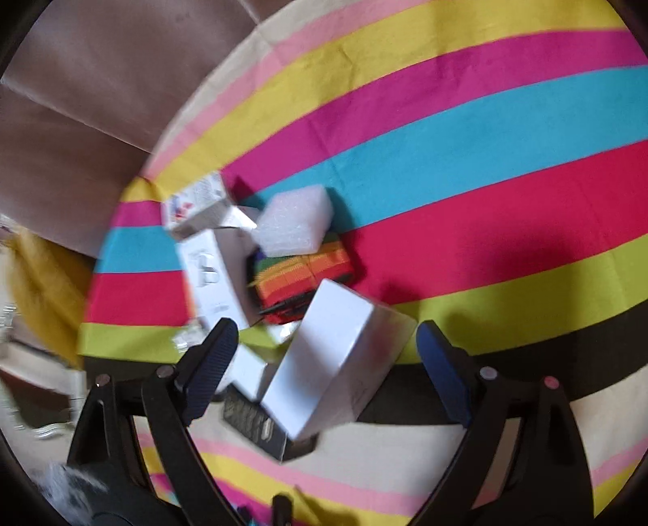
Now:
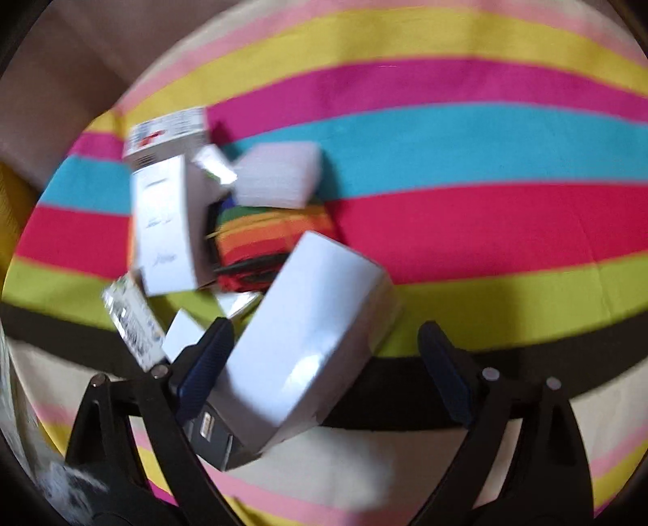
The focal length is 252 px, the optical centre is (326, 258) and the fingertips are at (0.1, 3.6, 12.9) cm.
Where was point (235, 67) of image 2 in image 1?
[236, 127]
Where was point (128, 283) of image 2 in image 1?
[193, 328]
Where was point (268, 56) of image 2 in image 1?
[259, 111]
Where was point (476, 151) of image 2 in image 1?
[468, 155]
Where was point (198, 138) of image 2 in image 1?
[222, 203]
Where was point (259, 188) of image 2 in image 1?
[278, 243]
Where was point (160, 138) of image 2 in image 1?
[190, 211]
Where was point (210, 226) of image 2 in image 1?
[249, 276]
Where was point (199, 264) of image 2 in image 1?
[247, 308]
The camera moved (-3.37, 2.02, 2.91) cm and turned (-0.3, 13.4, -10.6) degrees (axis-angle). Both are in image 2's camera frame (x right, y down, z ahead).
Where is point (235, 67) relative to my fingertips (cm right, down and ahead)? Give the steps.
Same point in image 1: (236, 127)
Lens distortion: too large to triangulate
Estimated depth ~ 17.4 cm
Right of the camera ~ -8.6 cm
Down from the camera ~ -18.1 cm
Offset = (right, down, depth) - fingertips = (-8.6, -18.1, 17.4) - (0.1, 3.6, 12.9) = (-8.7, -21.7, 4.5) cm
Would the fingertips close on that exact spot? no
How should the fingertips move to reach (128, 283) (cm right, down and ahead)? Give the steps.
Same point in image 1: (193, 328)
Lens distortion: too large to triangulate
Estimated depth ~ 16.9 cm
Right of the camera ~ -17.5 cm
Down from the camera ~ 2.2 cm
Offset = (right, down, depth) - fingertips = (-17.5, 2.2, 16.9) - (0.1, 3.6, 12.9) = (-17.6, -1.4, 4.0) cm
Would the fingertips close on that exact spot? no
